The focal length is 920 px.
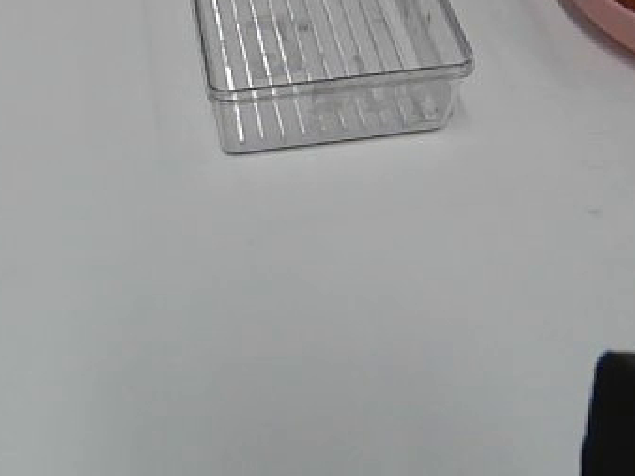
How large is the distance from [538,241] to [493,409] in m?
0.09

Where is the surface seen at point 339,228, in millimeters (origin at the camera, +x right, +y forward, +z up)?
(10, 454, 5)

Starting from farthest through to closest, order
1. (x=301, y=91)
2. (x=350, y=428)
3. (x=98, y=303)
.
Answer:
(x=301, y=91), (x=98, y=303), (x=350, y=428)

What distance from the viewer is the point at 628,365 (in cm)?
11.6

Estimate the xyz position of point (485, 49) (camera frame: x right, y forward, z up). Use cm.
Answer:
(9.6, 53.7, 10.8)

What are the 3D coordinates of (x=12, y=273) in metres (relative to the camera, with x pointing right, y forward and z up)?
(-0.143, 0.427, -0.017)

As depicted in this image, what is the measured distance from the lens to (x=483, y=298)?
1.422 feet

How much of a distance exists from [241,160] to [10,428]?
0.18 metres

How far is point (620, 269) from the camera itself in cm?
44.8

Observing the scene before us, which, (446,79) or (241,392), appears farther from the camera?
(446,79)

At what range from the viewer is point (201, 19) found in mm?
485

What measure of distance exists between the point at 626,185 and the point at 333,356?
18.0 centimetres

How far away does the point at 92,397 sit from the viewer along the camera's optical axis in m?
0.39

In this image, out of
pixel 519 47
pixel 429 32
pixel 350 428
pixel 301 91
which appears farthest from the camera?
pixel 519 47

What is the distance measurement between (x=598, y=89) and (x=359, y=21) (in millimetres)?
139

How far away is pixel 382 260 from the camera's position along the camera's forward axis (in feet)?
1.46

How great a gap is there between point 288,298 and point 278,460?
7.8 cm

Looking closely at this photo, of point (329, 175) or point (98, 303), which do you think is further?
point (329, 175)

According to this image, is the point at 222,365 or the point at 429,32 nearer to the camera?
the point at 222,365

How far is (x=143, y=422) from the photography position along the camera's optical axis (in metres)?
0.39

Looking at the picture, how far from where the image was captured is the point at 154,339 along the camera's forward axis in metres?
0.41

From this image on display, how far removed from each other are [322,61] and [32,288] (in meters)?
0.21

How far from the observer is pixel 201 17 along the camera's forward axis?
19.18 inches
